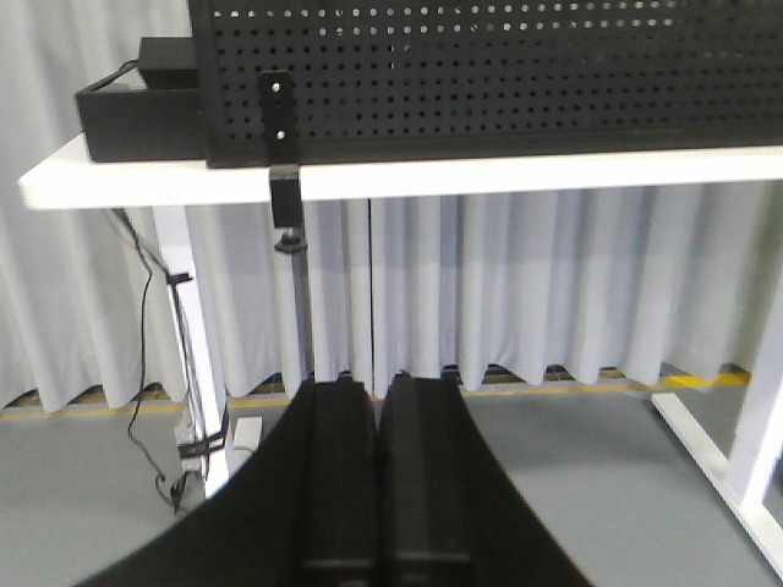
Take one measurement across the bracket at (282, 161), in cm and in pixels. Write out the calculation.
Real size ≈ 18.3 cm
Edge pixels: (274, 72), (292, 253)
Size in the image = √((292 - 274)² + (253 - 72)²) = 182 px
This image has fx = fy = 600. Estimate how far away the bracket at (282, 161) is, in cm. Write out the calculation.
Distance from the camera = focal length × real size / size in the image = 600 × 18.3 / 182 = 60.3 cm
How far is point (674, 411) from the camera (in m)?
1.495
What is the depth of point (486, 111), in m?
0.628
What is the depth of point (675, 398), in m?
1.536
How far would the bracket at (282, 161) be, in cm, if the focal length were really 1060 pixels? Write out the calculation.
Distance from the camera = focal length × real size / size in the image = 1060 × 18.3 / 182 = 106.6 cm
